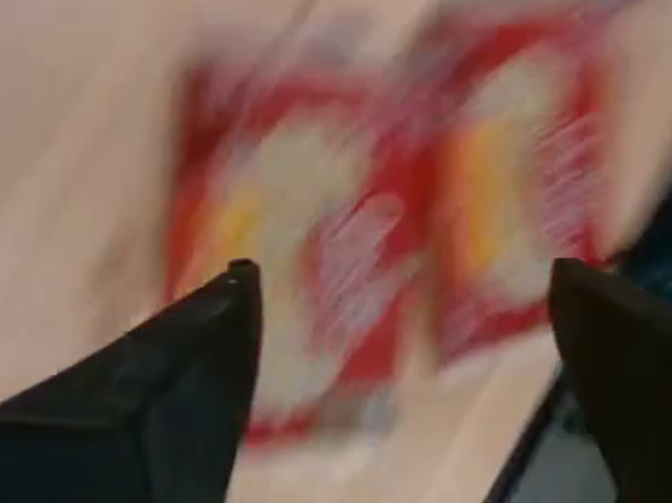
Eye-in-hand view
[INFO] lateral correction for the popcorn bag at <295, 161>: left
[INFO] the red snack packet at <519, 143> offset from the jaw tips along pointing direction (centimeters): 17.0
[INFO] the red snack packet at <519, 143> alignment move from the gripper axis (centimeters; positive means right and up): [6.6, -2.2]
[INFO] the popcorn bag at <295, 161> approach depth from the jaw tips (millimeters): 128
